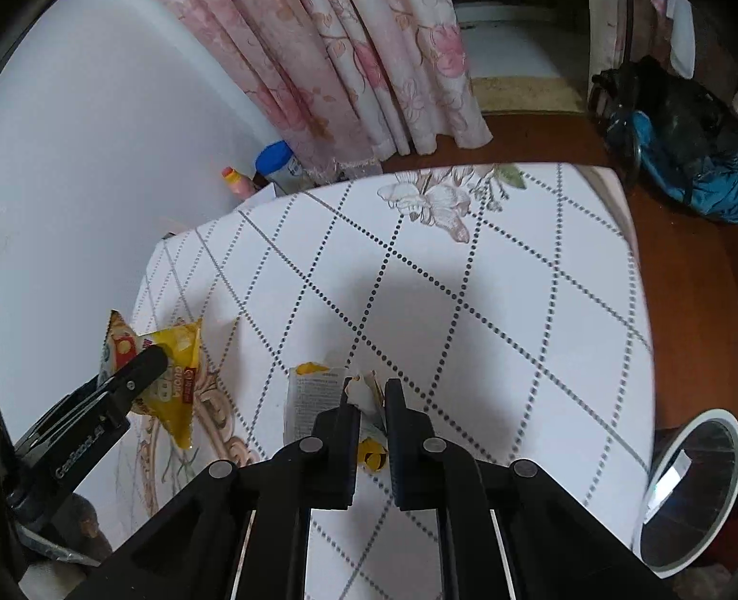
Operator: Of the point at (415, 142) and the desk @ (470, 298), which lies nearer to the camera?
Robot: the desk @ (470, 298)
